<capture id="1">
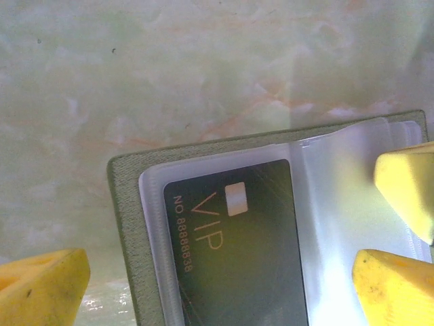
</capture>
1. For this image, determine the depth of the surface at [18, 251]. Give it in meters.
about 0.108m
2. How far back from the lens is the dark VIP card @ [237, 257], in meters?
about 0.106m
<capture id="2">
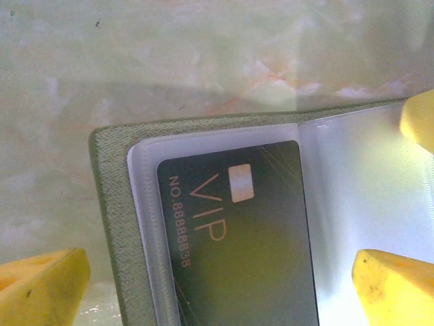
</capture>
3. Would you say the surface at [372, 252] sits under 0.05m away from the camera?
no
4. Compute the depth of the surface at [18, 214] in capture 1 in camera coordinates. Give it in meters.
about 0.108m
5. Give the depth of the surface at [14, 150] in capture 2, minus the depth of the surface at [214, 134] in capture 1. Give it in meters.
-0.025m
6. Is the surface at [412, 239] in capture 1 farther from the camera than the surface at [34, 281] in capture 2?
yes
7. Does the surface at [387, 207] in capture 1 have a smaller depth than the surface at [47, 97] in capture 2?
no
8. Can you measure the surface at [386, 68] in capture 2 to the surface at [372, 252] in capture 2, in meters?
about 0.087m
